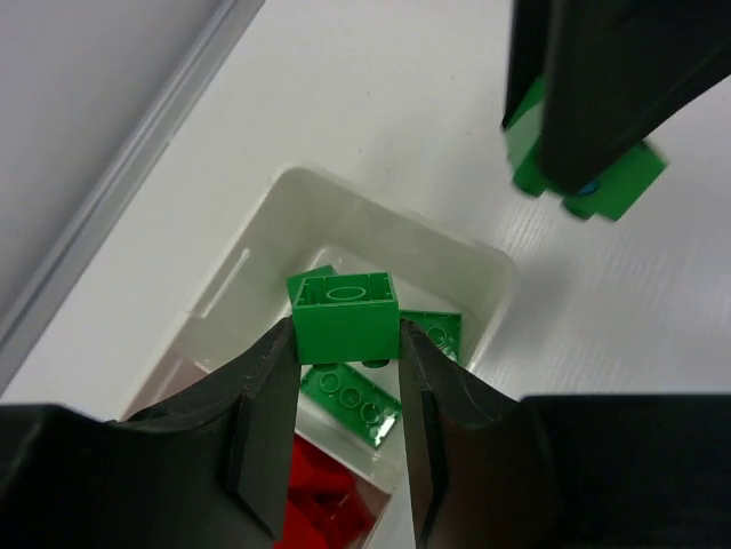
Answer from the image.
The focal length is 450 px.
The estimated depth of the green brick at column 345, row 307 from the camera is one hundred thirty-two millimetres.
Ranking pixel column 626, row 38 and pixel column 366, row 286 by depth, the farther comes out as pixel column 366, row 286.
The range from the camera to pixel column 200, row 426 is sixty-four millimetres.
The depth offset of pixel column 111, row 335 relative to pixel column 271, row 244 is sixty-five millimetres.
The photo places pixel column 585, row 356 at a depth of two hundred eighty-one millimetres.
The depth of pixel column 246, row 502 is eighty millimetres.
